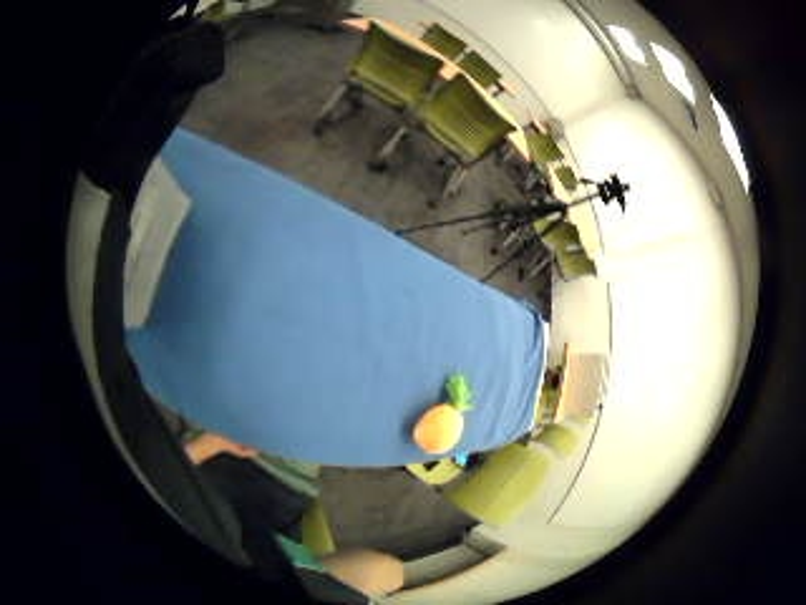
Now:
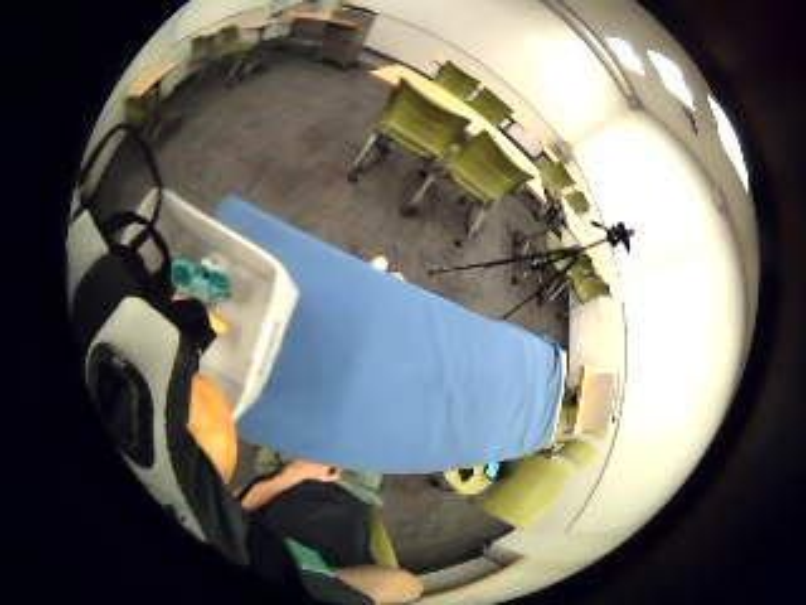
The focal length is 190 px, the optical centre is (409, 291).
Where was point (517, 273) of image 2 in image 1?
[497, 244]
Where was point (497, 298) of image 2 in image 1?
[474, 266]
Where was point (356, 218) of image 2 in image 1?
[318, 169]
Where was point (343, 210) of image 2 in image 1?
[305, 162]
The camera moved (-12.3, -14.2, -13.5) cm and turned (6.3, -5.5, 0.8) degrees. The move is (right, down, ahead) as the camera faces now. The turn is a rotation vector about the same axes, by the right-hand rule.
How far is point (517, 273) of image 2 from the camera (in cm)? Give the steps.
Same point in image 1: (497, 244)
Lens distortion: too large to triangulate
Estimated depth: about 194.3 cm
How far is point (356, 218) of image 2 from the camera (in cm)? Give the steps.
Same point in image 1: (318, 169)
Lens distortion: too large to triangulate
Estimated depth: about 134.3 cm
